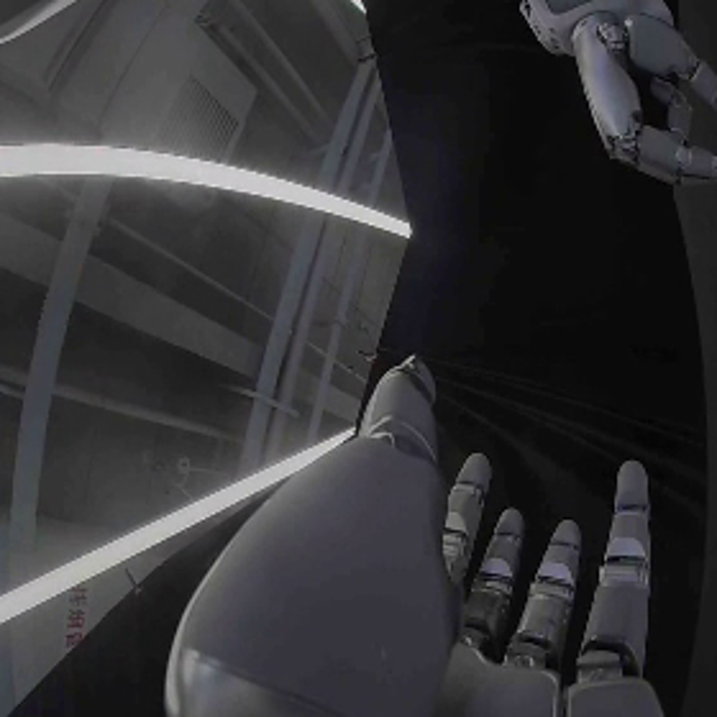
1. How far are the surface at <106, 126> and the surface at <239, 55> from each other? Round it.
About 113 centimeters apart.
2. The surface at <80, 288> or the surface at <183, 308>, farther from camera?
The surface at <183, 308> is further away.
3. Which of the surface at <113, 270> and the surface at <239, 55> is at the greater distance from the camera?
The surface at <239, 55> is the more distant one.
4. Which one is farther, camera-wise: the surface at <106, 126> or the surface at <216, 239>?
The surface at <216, 239> is the more distant one.
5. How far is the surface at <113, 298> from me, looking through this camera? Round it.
Depth: 181 centimeters.
